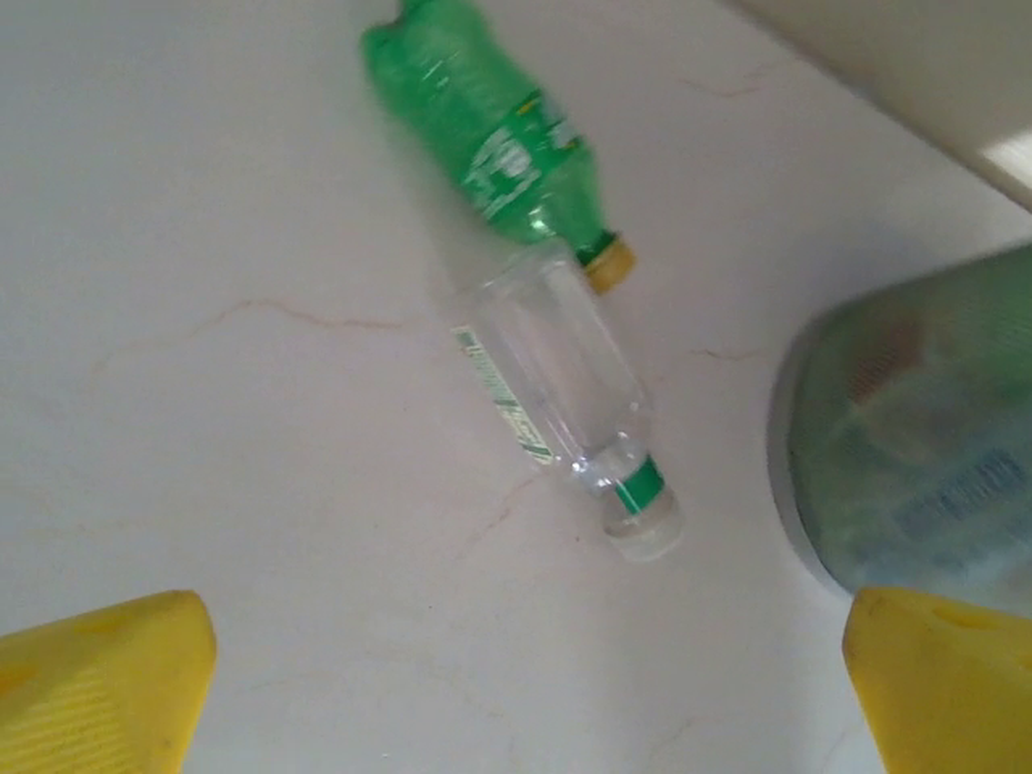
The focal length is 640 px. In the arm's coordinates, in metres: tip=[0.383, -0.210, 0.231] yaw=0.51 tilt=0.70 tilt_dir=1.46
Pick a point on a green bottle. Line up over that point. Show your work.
Green bottle: at (507, 145)
Spot straight below the gripper: (320, 511)
Offset right in the picture: about 0.068 m
Offset up in the picture: about 0.158 m
Picture right, in the arm's axes = (cos(yaw), sin(yaw)) = (cos(0.51), sin(0.51)) = (0.873, 0.488)
Picture up, in the arm's axes = (-sin(yaw), cos(yaw)) = (-0.488, 0.873)
Move = offset right * picture right + offset up * picture up = 0.068 * (0.873, 0.488) + 0.158 * (-0.488, 0.873) = (-0.018, 0.171) m
New position = tip + move = (0.383, -0.210) + (-0.018, 0.171) = (0.365, -0.039) m
Distance to move = sqrt((-0.018)^2 + 0.171^2) = 0.172 m
Lined up before the move (within 0.02 m)? 0.172 >= 0.02, so no
